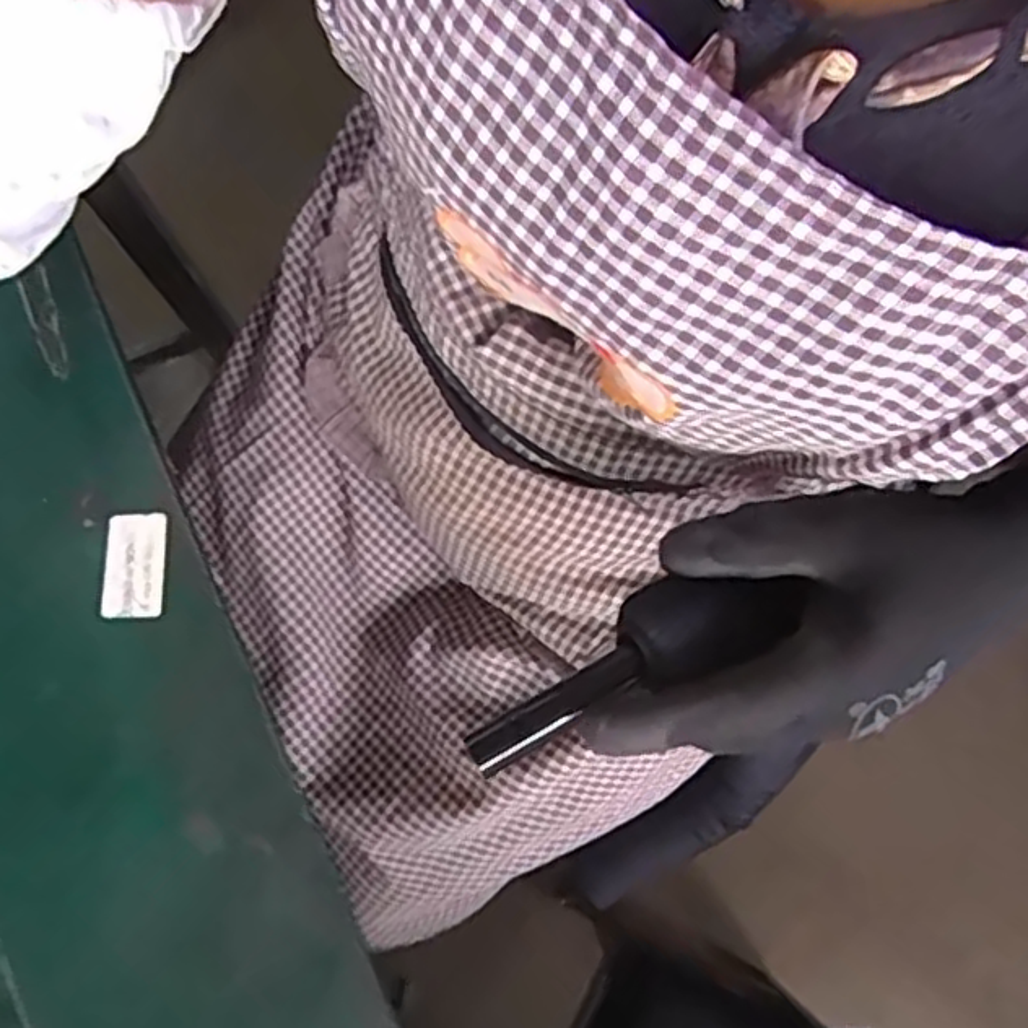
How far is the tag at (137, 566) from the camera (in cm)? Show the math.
Edge pixels: (137, 512), (130, 619)
True size ≈ 4.6 cm
Apparent size = √((137 − 130)² + (619 − 512)²) = 107 px
Focal length ≈ 900 px
Depth = focal length × true size / apparent size = 900 × 4.6 / 107 = 38.7 cm
